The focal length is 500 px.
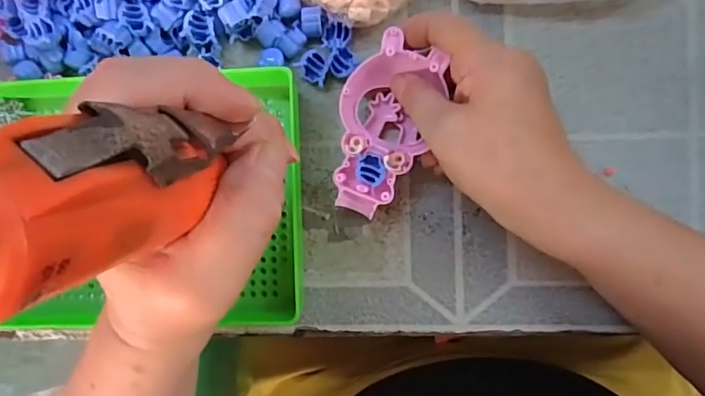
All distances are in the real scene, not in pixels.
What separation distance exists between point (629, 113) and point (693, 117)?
0.038 m

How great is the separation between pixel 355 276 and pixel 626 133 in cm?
18.5

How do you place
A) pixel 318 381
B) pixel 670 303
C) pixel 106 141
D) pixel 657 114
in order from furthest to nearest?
pixel 318 381 → pixel 657 114 → pixel 670 303 → pixel 106 141

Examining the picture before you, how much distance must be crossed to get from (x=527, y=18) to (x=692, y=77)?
0.339ft

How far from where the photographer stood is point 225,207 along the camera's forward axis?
154mm

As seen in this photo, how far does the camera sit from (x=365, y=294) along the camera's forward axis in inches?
12.59

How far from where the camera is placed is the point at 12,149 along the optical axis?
84 millimetres

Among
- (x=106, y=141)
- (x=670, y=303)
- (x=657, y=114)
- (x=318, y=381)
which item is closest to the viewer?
(x=106, y=141)

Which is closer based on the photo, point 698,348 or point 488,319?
point 698,348

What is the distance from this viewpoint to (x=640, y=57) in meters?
0.315

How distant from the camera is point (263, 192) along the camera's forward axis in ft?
0.528

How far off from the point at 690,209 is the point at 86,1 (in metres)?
0.391

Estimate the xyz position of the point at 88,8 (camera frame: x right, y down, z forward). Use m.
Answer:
(-0.164, -0.118, 0.311)

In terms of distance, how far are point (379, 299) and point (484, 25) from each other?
0.603ft

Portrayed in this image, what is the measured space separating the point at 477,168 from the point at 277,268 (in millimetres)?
137

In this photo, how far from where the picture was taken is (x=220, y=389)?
0.559 m

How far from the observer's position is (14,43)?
12.79 inches

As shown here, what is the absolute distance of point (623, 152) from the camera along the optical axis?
0.311 meters

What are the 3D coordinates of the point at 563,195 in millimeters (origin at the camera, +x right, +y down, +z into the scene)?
(104, -1, 253)

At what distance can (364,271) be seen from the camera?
0.320 m

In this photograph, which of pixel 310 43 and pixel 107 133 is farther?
pixel 310 43

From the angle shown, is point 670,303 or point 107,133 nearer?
point 107,133

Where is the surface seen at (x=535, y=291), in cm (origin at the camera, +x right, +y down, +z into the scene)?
(11.2, 5.8, 31.4)
